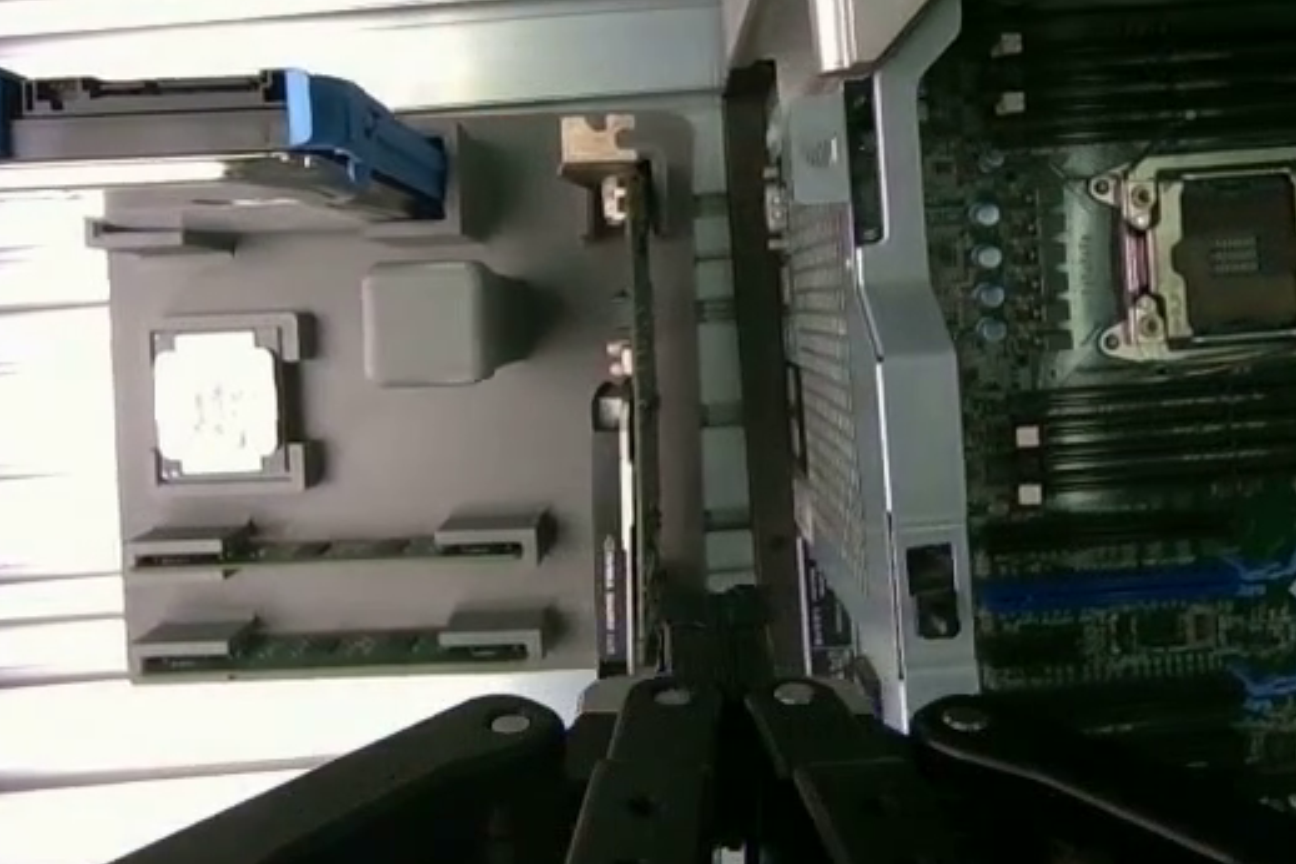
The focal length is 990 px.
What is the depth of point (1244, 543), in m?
0.355
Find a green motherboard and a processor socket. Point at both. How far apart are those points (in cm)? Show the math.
Green motherboard: at (1199, 218), depth ≈ 35.2 cm
Processor socket: at (1237, 268), depth ≈ 35.2 cm
Difference in the image plane ≈ 2.3 cm
Depth difference = 35.2 − 35.2 = 0.0 cm
Total distance = √(difference in the image plane² + depth difference²) = √(2.3² + 0.0²) = 2.3 cm
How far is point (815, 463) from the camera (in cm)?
30.2
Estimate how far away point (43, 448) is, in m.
0.370
